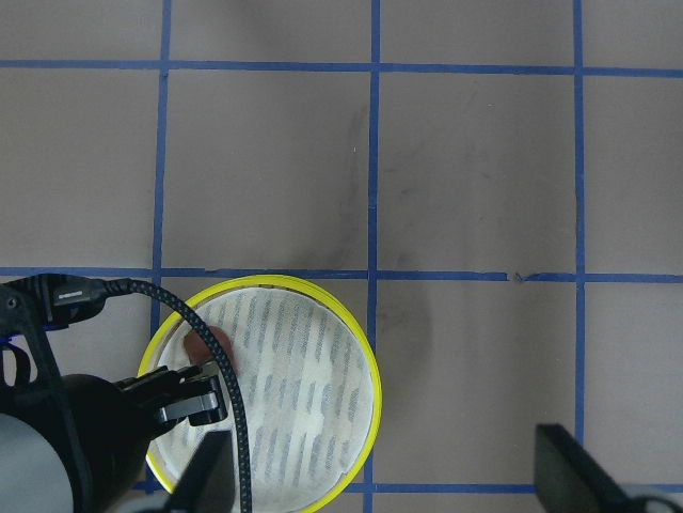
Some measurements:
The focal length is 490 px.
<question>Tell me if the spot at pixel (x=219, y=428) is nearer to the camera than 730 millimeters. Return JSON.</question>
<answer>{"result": true}</answer>
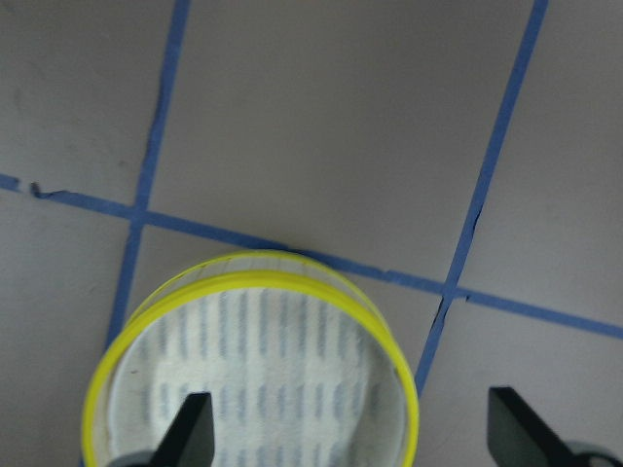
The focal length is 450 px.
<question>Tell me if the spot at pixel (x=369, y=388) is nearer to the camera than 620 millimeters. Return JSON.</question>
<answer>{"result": true}</answer>
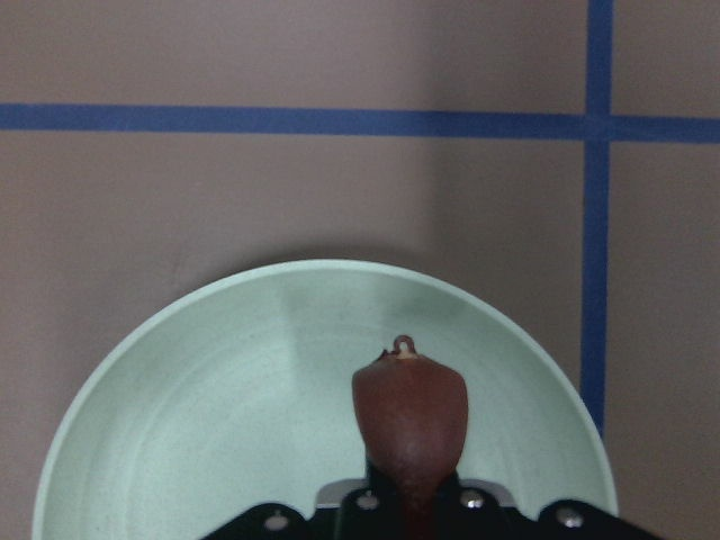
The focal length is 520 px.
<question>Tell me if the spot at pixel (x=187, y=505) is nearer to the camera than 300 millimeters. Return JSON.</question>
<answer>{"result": true}</answer>
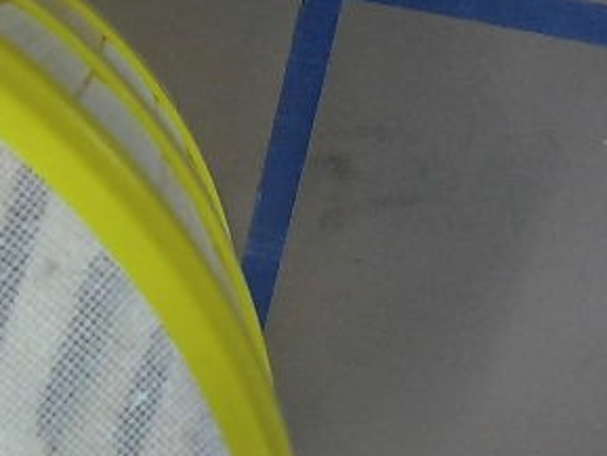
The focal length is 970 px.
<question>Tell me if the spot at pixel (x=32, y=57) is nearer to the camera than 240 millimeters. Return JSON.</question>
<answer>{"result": true}</answer>
